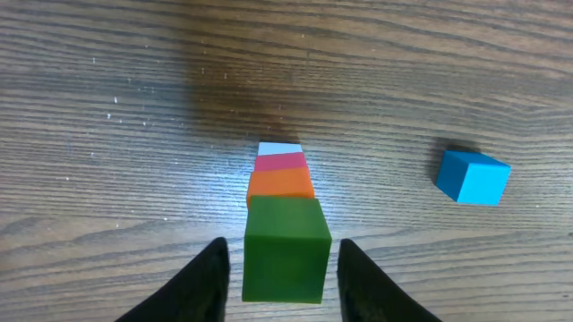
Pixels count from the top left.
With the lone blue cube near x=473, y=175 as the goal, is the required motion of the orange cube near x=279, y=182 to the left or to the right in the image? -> right
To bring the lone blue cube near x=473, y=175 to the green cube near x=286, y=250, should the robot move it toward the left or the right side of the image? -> left
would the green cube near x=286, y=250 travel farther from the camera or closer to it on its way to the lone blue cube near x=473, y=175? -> farther
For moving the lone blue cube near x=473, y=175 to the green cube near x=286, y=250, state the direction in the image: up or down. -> down
